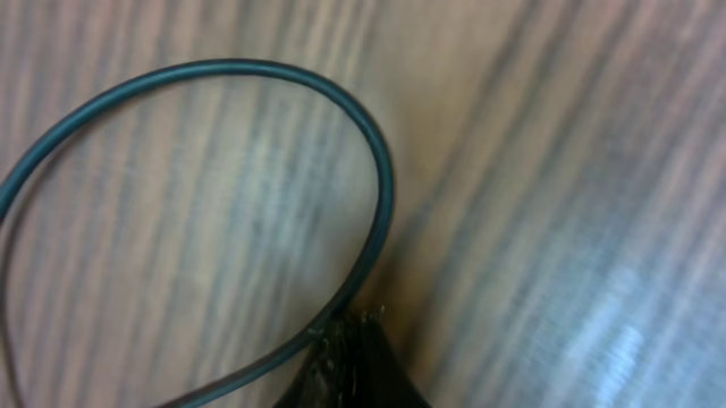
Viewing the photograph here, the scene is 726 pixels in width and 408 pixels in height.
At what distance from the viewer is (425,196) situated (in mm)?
90

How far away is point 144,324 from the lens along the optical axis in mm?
104

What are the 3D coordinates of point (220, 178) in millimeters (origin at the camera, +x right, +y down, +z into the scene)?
(-37, -6, 97)

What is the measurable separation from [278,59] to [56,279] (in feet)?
0.30

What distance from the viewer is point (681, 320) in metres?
0.09

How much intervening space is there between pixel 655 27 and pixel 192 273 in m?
0.13

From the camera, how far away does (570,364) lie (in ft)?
0.29

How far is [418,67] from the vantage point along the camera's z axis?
0.09m

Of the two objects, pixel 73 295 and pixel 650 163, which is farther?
pixel 73 295

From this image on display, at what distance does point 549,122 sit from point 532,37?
2.0 centimetres

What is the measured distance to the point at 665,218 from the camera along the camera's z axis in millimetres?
83

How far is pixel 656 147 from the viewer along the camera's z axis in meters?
0.08

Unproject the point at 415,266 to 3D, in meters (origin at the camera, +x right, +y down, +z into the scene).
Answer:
(0.014, 0.016, 0.092)

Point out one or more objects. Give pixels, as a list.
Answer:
- loose cable strand (382, 163)

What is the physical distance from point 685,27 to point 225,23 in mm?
105

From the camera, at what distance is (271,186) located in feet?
0.31
